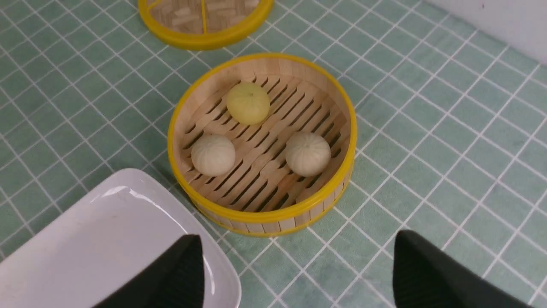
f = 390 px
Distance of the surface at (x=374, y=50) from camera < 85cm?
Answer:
Yes
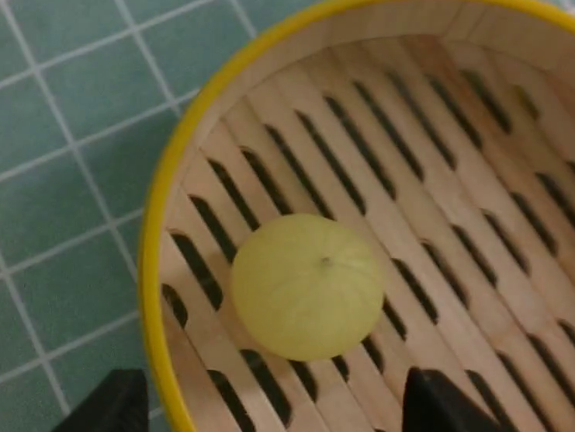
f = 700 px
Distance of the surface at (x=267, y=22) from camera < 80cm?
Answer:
Yes
